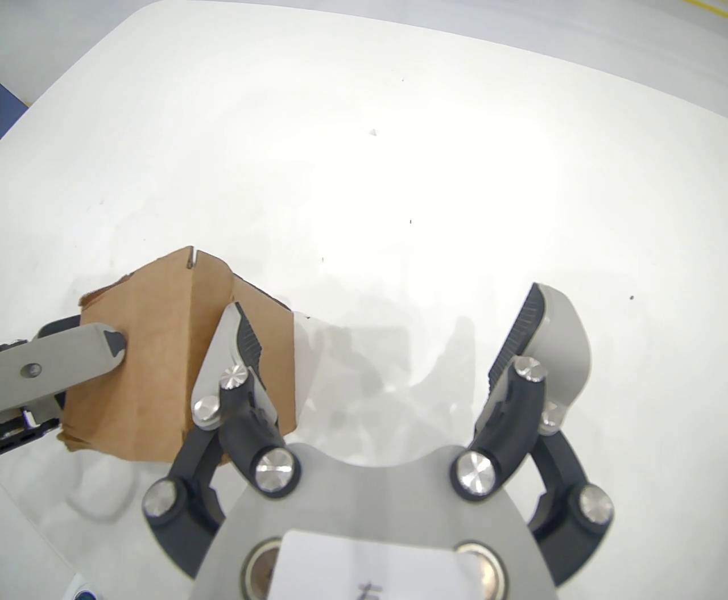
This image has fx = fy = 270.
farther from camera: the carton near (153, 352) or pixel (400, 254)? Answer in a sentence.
It's pixel (400, 254).

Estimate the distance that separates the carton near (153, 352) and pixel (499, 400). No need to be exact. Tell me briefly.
Somewhere around 0.13m.

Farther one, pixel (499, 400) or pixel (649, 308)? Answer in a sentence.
It would be pixel (649, 308).

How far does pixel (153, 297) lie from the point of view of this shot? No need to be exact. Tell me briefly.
About 0.11m.

